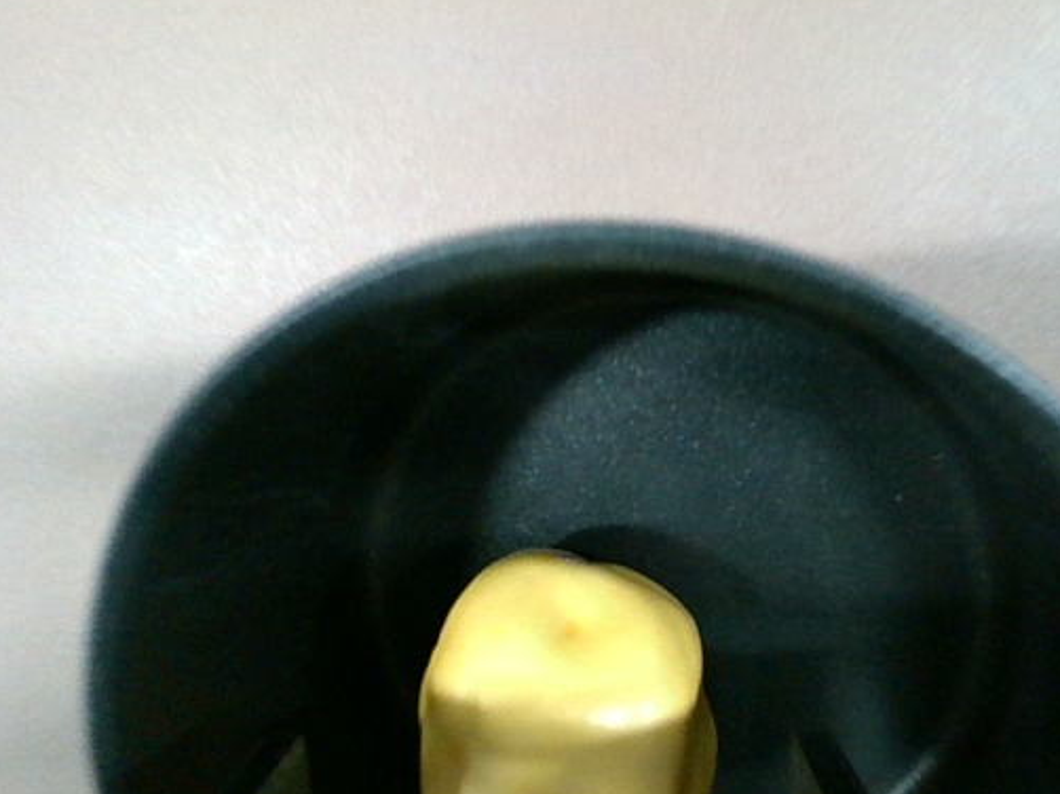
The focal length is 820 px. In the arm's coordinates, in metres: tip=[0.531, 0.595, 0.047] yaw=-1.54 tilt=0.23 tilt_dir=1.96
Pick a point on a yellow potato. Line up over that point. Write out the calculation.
Yellow potato: at (569, 776)
Spot straight below the gripper: (551, 748)
Offset right in the picture ≈ 0.008 m
Offset up in the picture ≈ 0.004 m
Picture right, in the arm's axes = (cos(yaw), sin(yaw)) = (cos(-1.54), sin(-1.54)) = (0.031, -1.000)
Picture up, in the arm's axes = (-sin(yaw), cos(yaw)) = (1.000, 0.031)
Move = offset right * picture right + offset up * picture up = 0.008 * (0.031, -1.000) + 0.004 * (1.000, 0.031) = (0.004, -0.008) m
Goal = tip + move = (0.531, 0.595) + (0.004, -0.008) = (0.535, 0.587) m
Length of the move = sqrt(0.004^2 + (-0.008)^2) = 0.009 m
Lined up before the move (within 0.02 m)? 0.009 < 0.02, so yes
